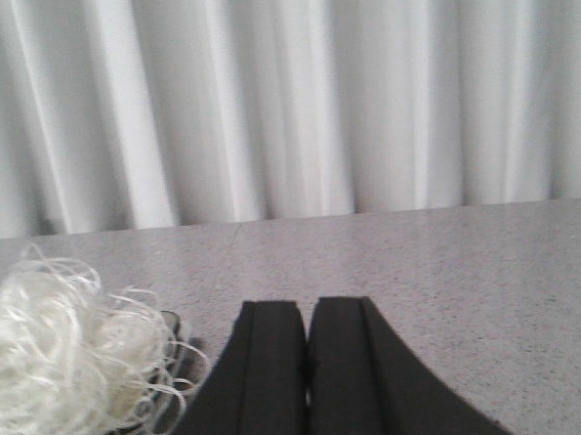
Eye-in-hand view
**Question:** Estimate the camera's range to pixel [482, 298].
**Answer:** Roughly 0.488 m.

**Question:** Estimate the camera's range to pixel [106, 113].
**Answer:** Roughly 0.744 m.

**Question:** Estimate the camera's range to pixel [505, 325].
**Answer:** Roughly 0.442 m.

